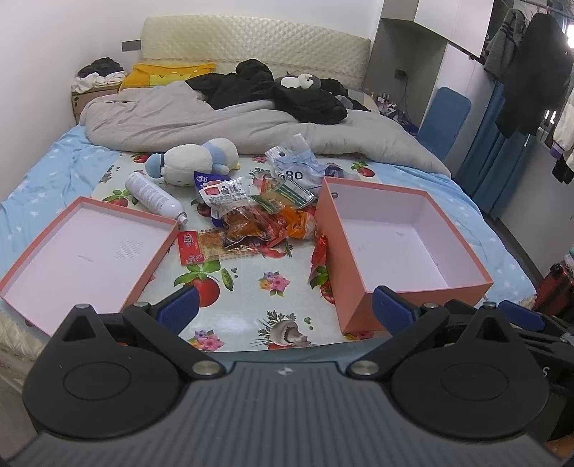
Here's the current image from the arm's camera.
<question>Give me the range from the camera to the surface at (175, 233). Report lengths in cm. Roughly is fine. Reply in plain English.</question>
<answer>From where the picture was taken, the surface at (175, 233) is about 54 centimetres away.</answer>
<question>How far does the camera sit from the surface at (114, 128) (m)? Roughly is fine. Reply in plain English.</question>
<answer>The surface at (114, 128) appears at a camera distance of 0.83 metres.</answer>
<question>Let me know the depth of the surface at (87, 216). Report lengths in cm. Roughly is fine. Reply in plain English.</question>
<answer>The range from the camera to the surface at (87, 216) is 53 centimetres.</answer>
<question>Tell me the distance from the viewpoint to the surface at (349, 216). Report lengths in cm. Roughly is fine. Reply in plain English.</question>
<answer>Relative to the camera, the surface at (349, 216) sits at a depth of 70 centimetres.</answer>
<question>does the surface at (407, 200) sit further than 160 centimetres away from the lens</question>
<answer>no</answer>
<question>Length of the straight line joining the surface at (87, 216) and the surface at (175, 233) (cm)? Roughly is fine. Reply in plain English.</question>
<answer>The distance separating the surface at (87, 216) and the surface at (175, 233) is roughly 26 centimetres.</answer>
